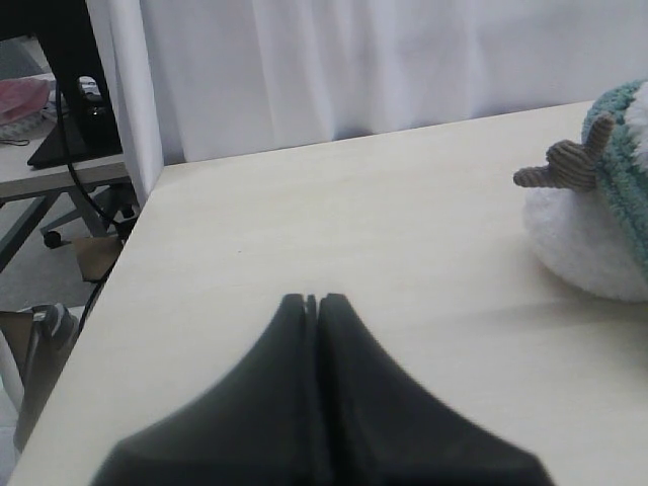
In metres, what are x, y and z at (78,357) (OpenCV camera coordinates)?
(-0.192, 0.108, 0.397)

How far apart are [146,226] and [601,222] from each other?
1.458 ft

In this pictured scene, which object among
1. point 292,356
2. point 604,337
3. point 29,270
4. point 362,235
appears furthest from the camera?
point 29,270

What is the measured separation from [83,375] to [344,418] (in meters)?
0.37

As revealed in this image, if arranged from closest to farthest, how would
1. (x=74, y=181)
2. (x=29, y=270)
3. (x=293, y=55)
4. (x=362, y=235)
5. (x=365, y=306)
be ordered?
(x=365, y=306), (x=362, y=235), (x=293, y=55), (x=74, y=181), (x=29, y=270)

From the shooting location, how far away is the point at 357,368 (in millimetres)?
82

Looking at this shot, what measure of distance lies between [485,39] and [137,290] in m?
0.51

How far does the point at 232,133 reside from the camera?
0.66 metres

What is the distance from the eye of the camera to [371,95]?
0.65 metres

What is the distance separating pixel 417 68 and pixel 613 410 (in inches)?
18.30

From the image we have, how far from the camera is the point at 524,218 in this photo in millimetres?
401

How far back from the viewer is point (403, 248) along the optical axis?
0.46 m

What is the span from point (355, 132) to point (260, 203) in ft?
0.62

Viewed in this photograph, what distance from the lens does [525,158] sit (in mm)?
564

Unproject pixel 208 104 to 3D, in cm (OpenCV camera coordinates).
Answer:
(-14.3, -14.6, 62.9)

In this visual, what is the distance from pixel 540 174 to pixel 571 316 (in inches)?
4.38

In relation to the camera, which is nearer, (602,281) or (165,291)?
(602,281)

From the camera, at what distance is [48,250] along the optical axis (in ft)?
5.52

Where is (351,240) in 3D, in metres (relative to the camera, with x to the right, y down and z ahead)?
(0.029, 0.019, 0.478)

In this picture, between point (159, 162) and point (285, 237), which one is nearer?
point (285, 237)

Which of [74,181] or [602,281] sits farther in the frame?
[74,181]

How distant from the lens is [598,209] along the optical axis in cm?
32.4

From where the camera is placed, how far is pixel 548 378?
12.47 inches
